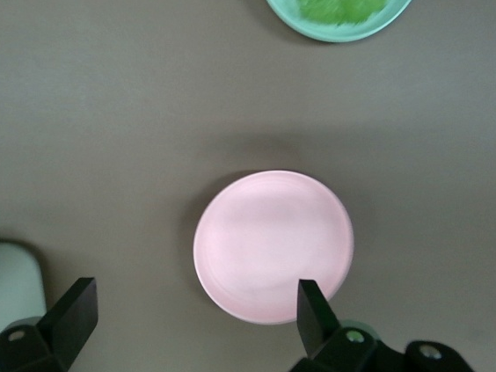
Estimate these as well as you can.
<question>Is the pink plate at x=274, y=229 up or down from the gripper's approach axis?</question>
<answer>Shift down.</answer>
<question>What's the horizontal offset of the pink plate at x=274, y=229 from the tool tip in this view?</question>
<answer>That's 83 mm to the right.</answer>
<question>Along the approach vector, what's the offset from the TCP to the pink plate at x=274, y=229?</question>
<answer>Still 273 mm.</answer>
